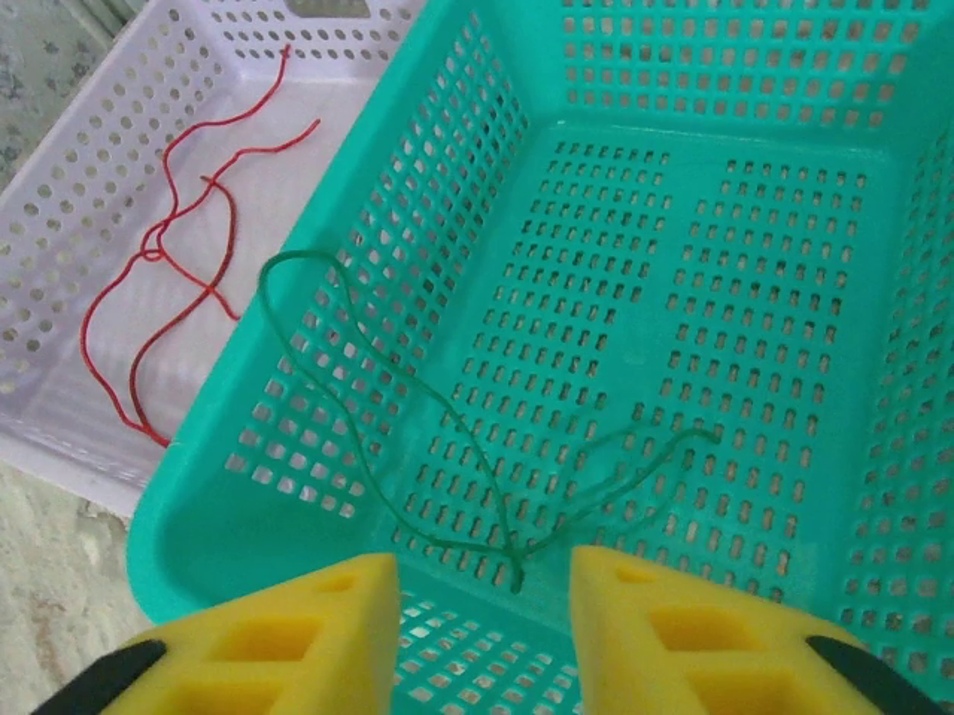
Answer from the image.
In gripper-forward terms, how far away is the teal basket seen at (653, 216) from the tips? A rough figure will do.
25 cm
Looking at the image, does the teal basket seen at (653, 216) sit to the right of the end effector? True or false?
true
